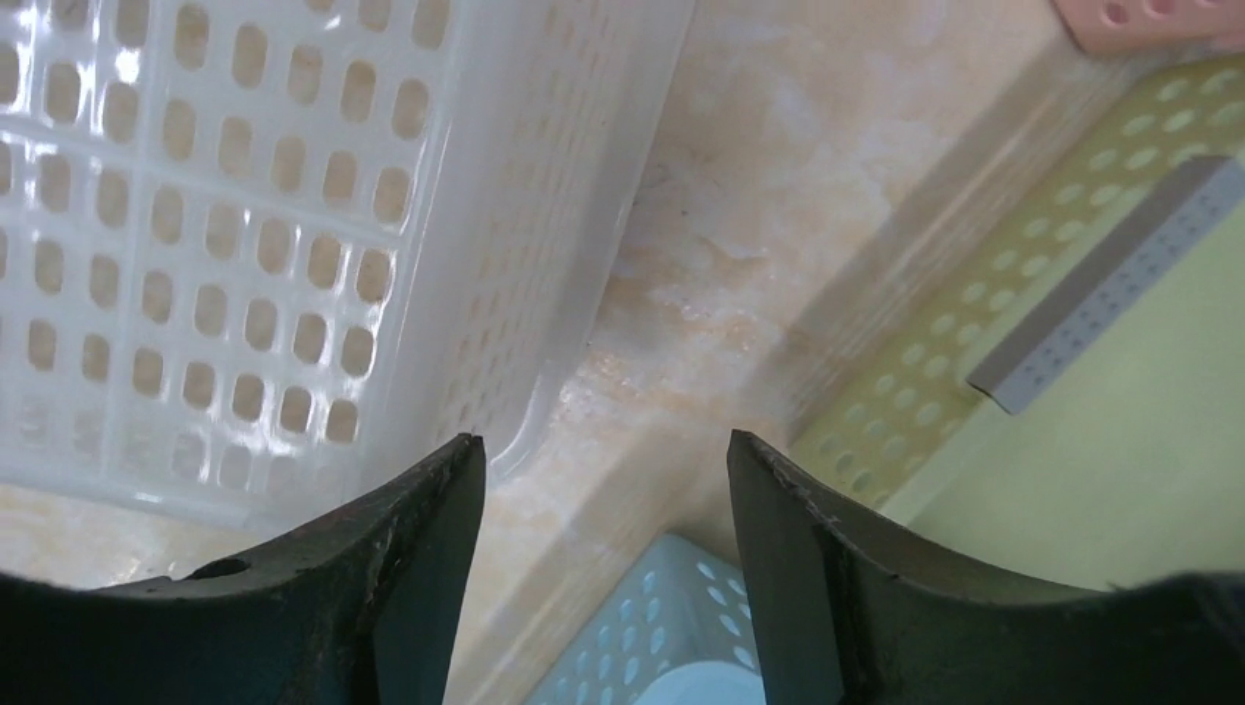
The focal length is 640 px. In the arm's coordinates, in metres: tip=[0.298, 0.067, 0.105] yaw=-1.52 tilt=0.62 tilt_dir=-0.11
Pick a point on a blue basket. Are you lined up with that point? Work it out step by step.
Blue basket: pixel (671, 623)
Going straight down, the gripper lands at: (581, 348)
Offset right in the picture ≈ 0.026 m
Offset up in the picture ≈ -0.079 m
Picture right, in the arm's axes = (cos(yaw), sin(yaw)) = (cos(-1.52), sin(-1.52)) = (0.051, -0.999)
Picture up, in the arm's axes = (-sin(yaw), cos(yaw)) = (0.999, 0.051)
Move = offset right × picture right + offset up × picture up = 0.026 × (0.051, -0.999) + (-0.079) × (0.999, 0.051) = (-0.078, -0.030) m
New position = tip + move = (0.298, 0.067) + (-0.078, -0.030) = (0.220, 0.037) m
Length of the move = √((-0.078)² + (-0.030)²) = 0.084 m
Lined up (within 0.02 m)? 0.084 ≥ 0.02, so no
